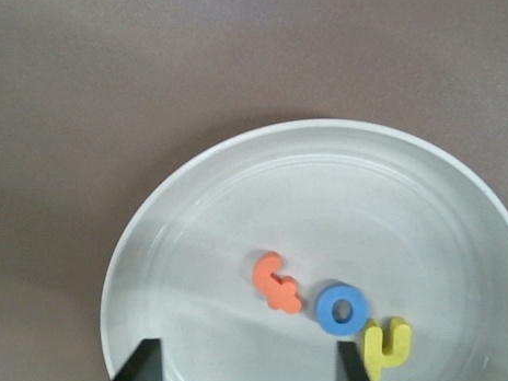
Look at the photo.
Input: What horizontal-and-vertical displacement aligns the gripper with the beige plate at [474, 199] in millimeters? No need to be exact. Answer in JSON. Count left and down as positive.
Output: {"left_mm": -96, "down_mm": -60}
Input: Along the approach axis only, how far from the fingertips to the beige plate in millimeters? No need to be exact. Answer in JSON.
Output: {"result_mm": 25}
